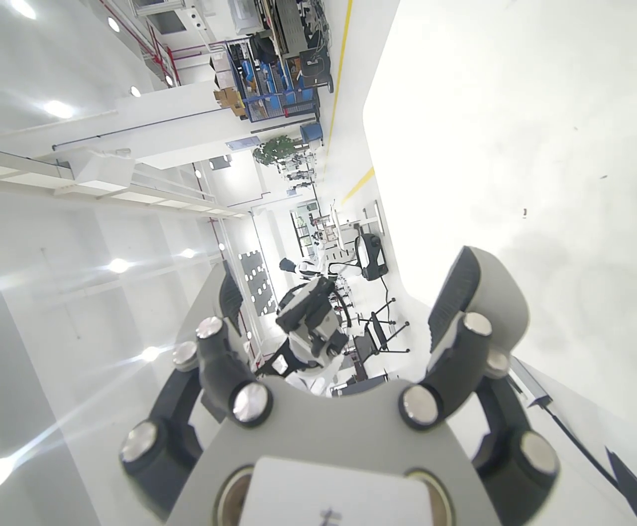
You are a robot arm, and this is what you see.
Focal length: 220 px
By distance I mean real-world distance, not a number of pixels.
The direct distance between pixel (368,197) and pixel (79,378) works out to 5.66m.
Pixel (582,247) sits 0.21m from the camera.
A straight line from pixel (94,105) to pixel (322,85) would be 4.68m long.
Pixel (400,321) lies at roughly 3.27m from the camera.
